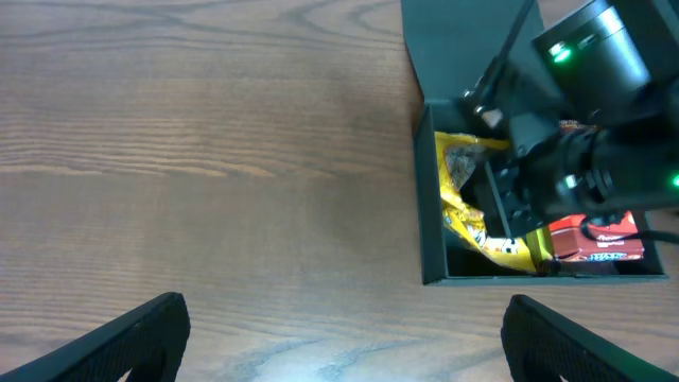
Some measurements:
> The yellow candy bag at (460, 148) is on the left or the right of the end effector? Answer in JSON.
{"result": "right"}
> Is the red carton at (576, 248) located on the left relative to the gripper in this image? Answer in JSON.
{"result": false}
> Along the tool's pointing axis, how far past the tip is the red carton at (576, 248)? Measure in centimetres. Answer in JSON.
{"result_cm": 18.3}
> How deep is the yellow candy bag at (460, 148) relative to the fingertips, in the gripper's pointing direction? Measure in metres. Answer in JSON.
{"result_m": 0.298}
